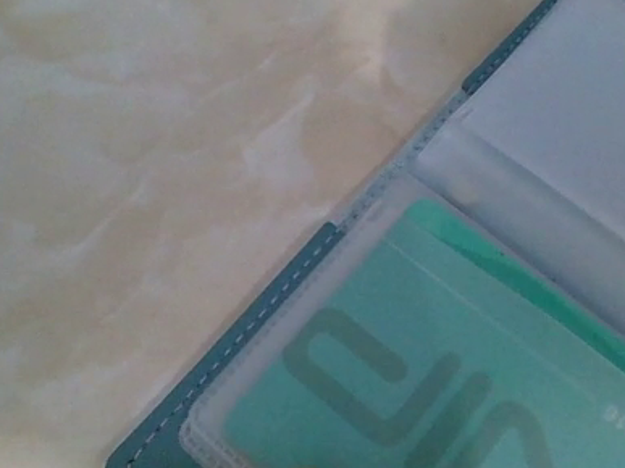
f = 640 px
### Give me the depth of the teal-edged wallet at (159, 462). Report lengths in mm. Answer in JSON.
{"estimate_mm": 100}

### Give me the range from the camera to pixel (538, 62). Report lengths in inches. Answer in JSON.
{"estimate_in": 5.5}

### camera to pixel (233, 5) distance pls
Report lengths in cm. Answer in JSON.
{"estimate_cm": 14.3}

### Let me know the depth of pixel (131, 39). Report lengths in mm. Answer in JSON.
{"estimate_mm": 136}

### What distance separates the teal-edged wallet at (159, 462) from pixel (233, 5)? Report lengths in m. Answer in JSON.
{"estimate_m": 0.096}

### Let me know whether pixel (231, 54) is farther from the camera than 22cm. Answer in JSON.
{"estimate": false}

